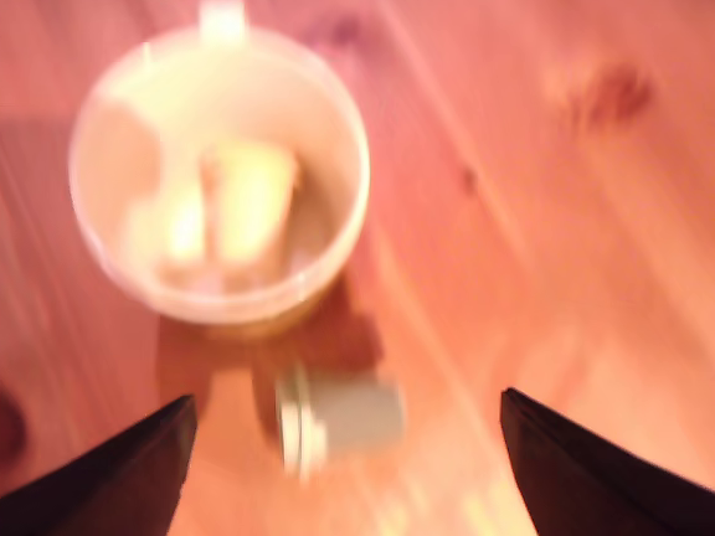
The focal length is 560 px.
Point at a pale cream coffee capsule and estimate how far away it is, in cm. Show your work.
Location: (334, 416)
Edge pixels: (279, 425), (404, 409)
Size in pixels = sqrt((404 - 279)**2 + (425 - 409)**2) = 126 px
Real size ~ 4.5 cm
Distance = focal length * real size / size in pixels = 560 * 4.5 / 126 = 20.0 cm
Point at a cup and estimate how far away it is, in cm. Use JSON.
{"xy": [217, 78], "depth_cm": 17.6}
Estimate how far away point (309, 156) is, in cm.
19.8
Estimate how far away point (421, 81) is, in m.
0.249
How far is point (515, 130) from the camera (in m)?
0.244
